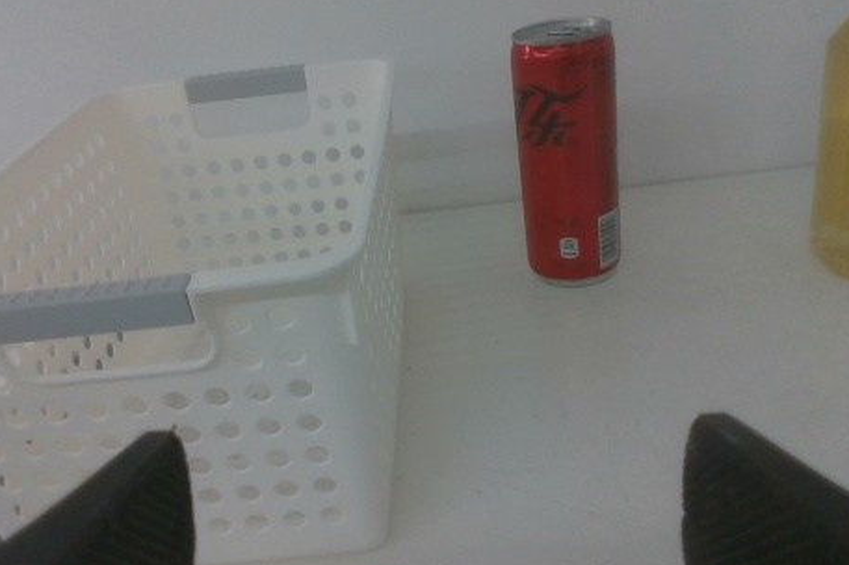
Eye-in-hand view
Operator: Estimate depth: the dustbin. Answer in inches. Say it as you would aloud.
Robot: eleven inches
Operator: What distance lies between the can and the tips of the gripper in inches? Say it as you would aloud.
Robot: fourteen inches
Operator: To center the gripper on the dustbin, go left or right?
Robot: left
